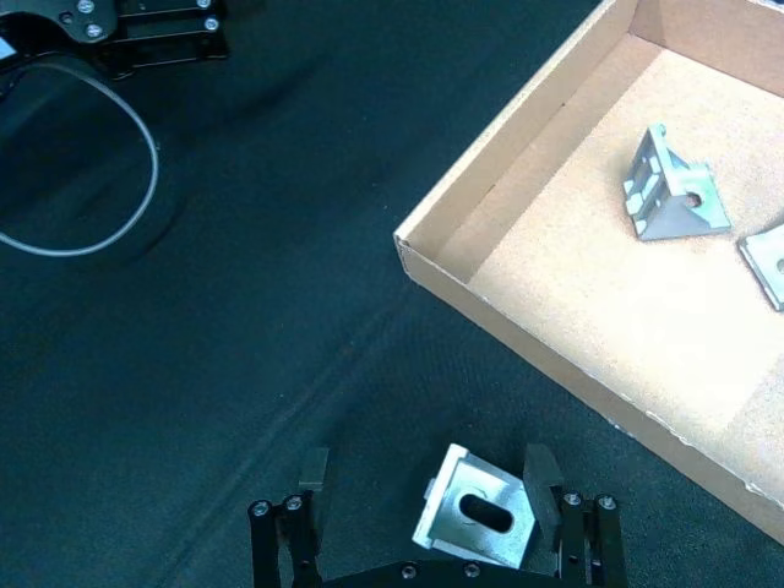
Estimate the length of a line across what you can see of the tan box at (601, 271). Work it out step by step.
Real size ≈ 15.6 cm
Opposite edges: (407, 271), (750, 271)
Apparent size = 750 − 407 = 343 px
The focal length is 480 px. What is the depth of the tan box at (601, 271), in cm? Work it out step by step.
Depth = focal length × real size ÷ apparent size = 480 × 15.6 ÷ 343 = 21.8 cm
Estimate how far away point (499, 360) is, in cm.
21.9
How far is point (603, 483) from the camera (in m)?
0.195
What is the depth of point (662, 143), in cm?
19.9
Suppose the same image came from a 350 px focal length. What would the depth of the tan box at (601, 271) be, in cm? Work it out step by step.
Depth = focal length × real size ÷ apparent size = 350 × 15.6 ÷ 343 = 15.9 cm
